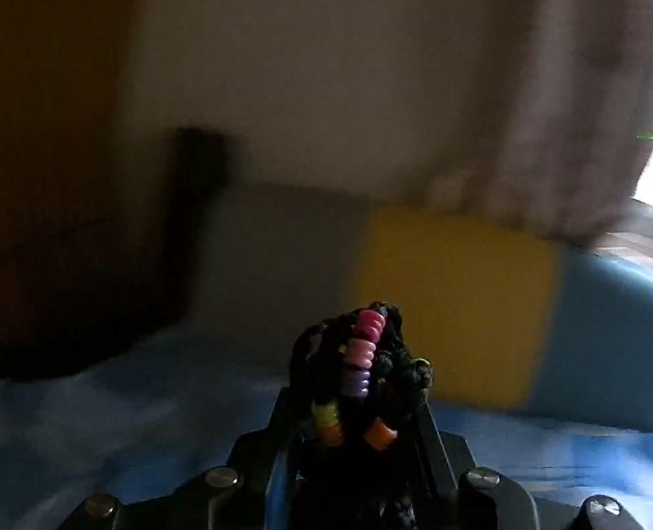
- 3D distance between the point at (378, 368) and the point at (135, 454) (cm): 54.4
- the point at (135, 454) z distance from camera (cm): 50.0
- distance from camera to the point at (399, 262) (cm): 77.7
- the point at (206, 429) depth from viewpoint (cm): 56.9
- the point at (253, 46) observed depth (cm): 96.4
- est. distance the point at (139, 98) to the point at (206, 429) (cm): 103.4
